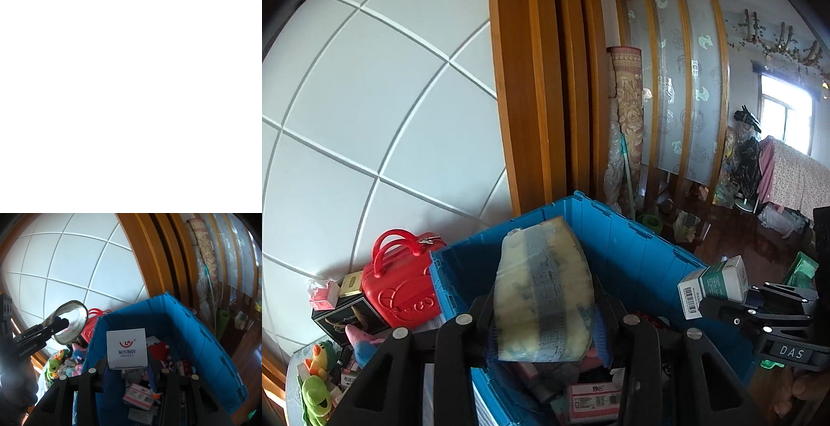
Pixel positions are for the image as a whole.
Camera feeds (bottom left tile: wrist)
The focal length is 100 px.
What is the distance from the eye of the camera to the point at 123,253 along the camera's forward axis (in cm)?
63.9

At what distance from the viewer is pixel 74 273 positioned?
0.65m

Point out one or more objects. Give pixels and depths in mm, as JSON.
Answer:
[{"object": "white box", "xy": [127, 349], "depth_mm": 89}]

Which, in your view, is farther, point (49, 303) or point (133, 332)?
point (49, 303)

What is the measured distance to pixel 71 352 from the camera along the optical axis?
77.3 cm

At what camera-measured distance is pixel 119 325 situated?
0.58m

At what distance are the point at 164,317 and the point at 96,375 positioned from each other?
1.801ft

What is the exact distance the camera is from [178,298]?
77.8 cm

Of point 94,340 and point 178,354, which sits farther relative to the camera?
point 178,354

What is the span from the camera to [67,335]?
7.54 inches

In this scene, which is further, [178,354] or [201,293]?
[201,293]

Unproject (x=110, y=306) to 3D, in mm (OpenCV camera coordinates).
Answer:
(-162, -159, 860)

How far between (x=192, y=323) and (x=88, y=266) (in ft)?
2.56

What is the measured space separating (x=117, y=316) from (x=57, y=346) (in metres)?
0.96

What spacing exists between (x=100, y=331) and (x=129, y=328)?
184 millimetres

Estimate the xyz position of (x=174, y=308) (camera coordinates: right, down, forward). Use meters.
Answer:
(0.205, -0.074, 0.423)

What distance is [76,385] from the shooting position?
6.0 centimetres

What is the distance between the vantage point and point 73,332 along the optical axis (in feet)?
0.65
